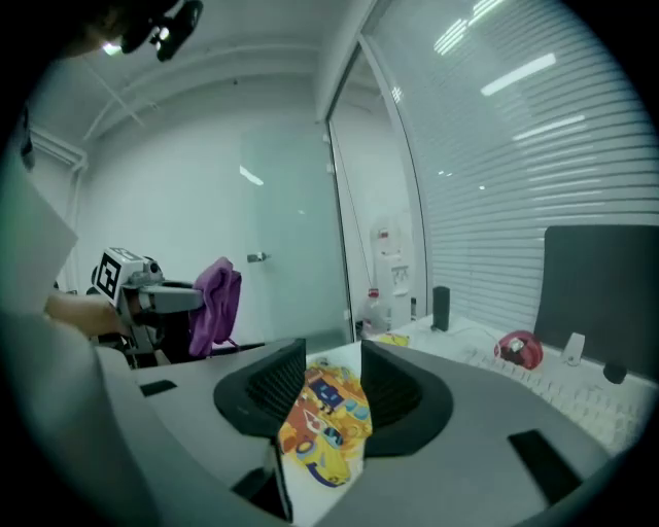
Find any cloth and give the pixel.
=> [215, 305]
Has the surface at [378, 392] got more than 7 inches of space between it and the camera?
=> No.
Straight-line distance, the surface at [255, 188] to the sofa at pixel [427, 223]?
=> Sofa not visible.
